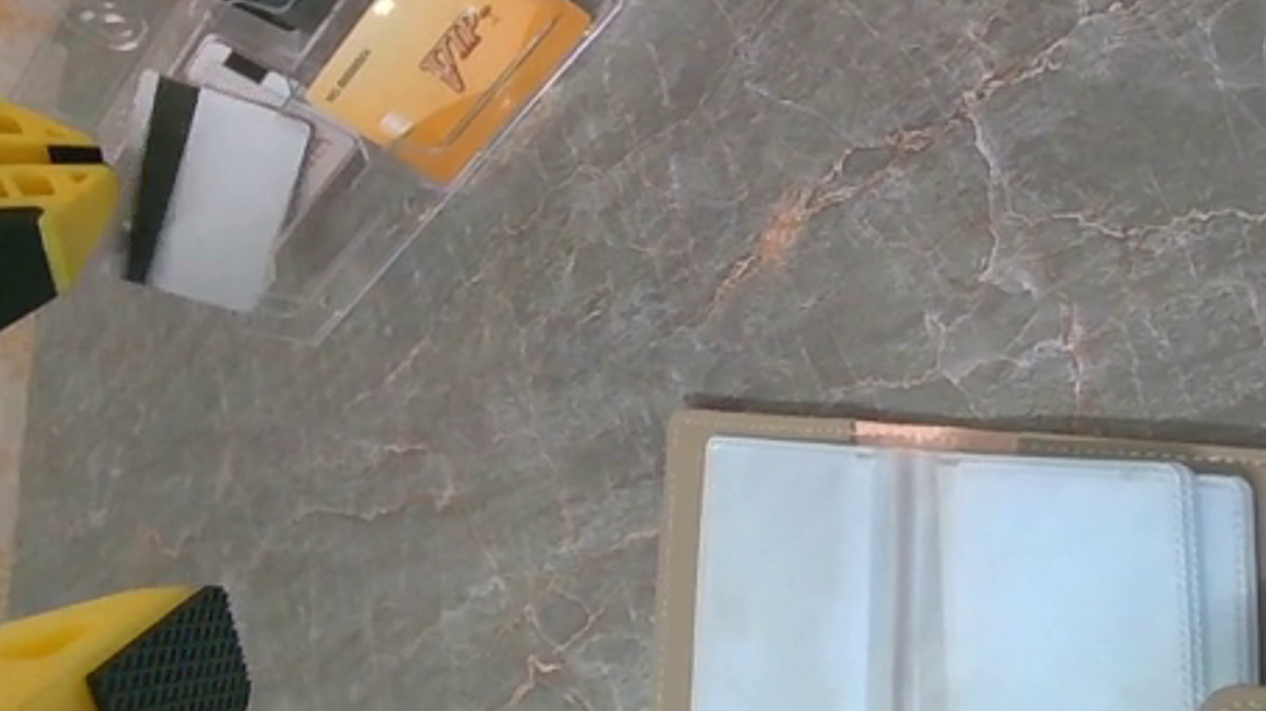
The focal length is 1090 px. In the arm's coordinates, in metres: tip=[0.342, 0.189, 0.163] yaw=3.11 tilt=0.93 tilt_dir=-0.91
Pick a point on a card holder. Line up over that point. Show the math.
Card holder: at (980, 656)
Spot straight below the gripper: (1263, 542)
Offset right in the image ~ -0.058 m
Offset up in the image ~ -0.026 m
Image right, in the arm's axes = (cos(yaw), sin(yaw)) = (cos(3.11), sin(3.11)) = (-1.000, 0.032)
Image up, in the arm's axes = (-sin(yaw), cos(yaw)) = (-0.032, -1.000)
Move = offset right * image right + offset up * image up = -0.058 * (-1.000, 0.032) + (-0.026) * (-0.032, -1.000) = (0.059, 0.024) m
New position = tip + move = (0.342, 0.189) + (0.059, 0.024) = (0.401, 0.213) m
Distance to move = sqrt(0.059**2 + 0.024**2) = 0.064 m
Lined up before moving (within 0.02 m)? 0.064 >= 0.02, so no
